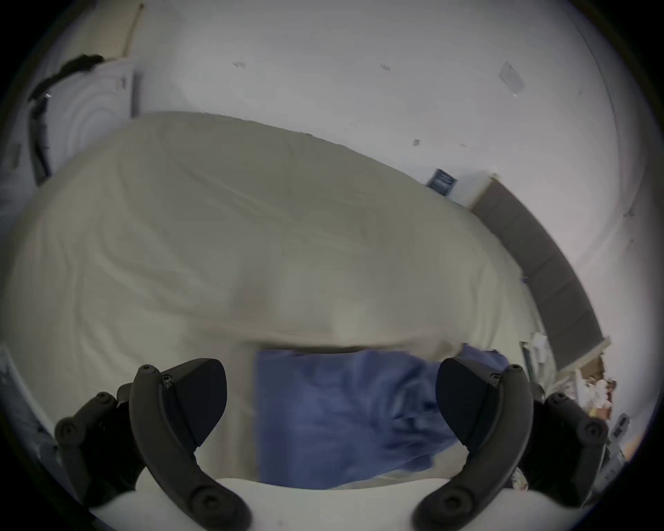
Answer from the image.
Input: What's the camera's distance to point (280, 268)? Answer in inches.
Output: 11.1 in.
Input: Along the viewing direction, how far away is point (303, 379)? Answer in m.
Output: 0.188 m.
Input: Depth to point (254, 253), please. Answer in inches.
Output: 11.0 in.
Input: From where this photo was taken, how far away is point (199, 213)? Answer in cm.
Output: 28.6 cm.
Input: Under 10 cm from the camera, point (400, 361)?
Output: No.
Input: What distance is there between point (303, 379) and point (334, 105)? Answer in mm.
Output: 1036 mm.
